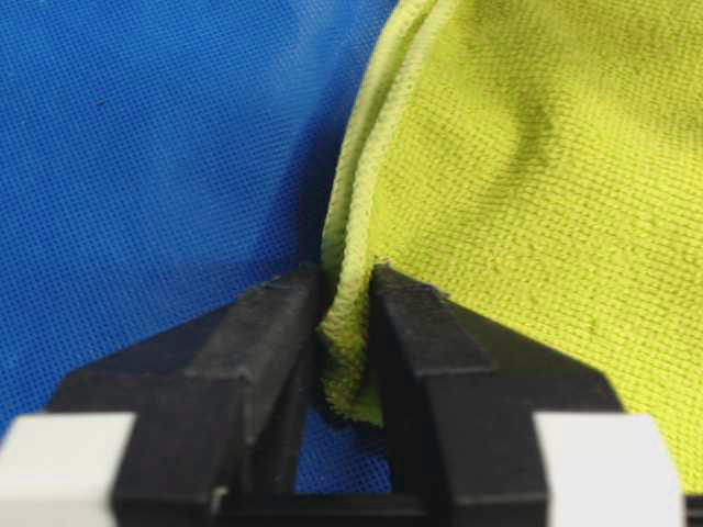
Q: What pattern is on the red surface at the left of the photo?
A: The surface is blue, not red.
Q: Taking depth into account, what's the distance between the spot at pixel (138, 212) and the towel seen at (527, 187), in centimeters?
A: roughly 9 cm
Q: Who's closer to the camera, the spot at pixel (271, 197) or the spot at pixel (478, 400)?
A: the spot at pixel (478, 400)
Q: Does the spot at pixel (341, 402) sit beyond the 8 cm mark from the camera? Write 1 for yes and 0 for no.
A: 1
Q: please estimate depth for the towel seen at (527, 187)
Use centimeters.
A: roughly 15 cm
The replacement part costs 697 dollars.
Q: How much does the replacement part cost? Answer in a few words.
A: 697 dollars
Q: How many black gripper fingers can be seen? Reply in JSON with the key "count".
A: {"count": 2}
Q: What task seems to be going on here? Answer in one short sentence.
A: The gripper is pinching the edge of a yellow cloth, perhaps to fold or move it.
